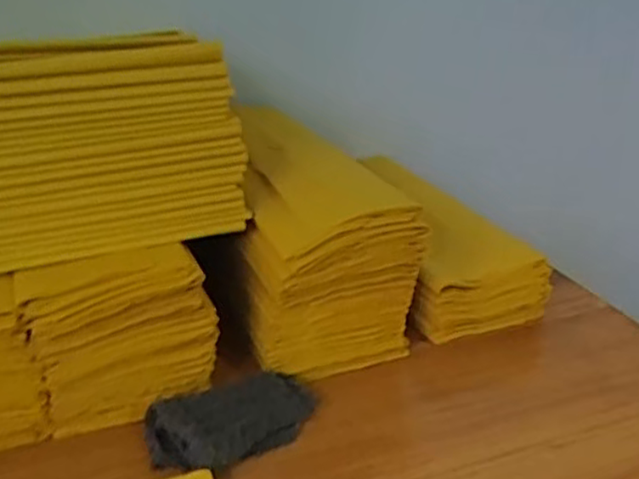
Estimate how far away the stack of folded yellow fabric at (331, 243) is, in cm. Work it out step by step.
Edge pixels: (304, 126), (304, 379)
Physical size: about 24.8 cm
Size in pixels = 379 - 126 = 253 px
Focal length: about 680 px
Distance = focal length * physical size / size in pixels = 680 * 24.8 / 253 = 66.7 cm
